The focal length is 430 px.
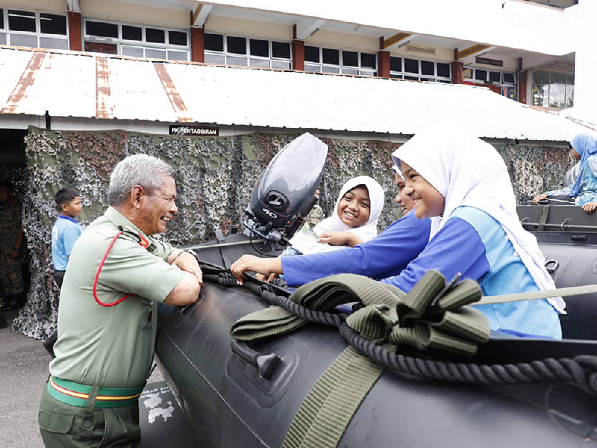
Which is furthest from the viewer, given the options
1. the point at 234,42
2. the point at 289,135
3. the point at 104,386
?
the point at 234,42

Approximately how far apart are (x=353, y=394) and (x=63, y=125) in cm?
528

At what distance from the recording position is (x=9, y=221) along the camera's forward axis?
7024mm

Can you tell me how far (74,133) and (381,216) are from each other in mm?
4568

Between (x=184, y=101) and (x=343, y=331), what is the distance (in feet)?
19.4

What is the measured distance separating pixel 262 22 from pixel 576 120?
9229 mm

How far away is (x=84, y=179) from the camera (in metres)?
5.15

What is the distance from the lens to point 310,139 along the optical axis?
352 centimetres

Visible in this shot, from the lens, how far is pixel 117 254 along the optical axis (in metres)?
1.68

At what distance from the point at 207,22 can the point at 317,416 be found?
13308 millimetres

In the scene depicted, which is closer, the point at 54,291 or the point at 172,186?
the point at 172,186

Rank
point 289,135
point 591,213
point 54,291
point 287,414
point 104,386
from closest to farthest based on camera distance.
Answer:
1. point 287,414
2. point 104,386
3. point 591,213
4. point 54,291
5. point 289,135

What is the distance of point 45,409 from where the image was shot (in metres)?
1.73

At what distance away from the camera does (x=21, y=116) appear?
190 inches

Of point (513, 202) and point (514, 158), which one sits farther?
point (514, 158)

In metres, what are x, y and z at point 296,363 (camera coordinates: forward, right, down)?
(1.13, -0.01, 0.37)

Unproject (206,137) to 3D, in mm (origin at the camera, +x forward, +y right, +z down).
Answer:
(5825, -1256, -1182)

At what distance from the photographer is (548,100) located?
18774 mm

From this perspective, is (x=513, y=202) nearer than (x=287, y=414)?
No

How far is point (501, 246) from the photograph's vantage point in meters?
1.29

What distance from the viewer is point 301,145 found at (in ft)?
11.3

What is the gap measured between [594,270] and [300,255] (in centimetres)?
218

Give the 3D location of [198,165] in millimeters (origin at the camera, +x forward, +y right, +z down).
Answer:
(5782, -1351, -794)
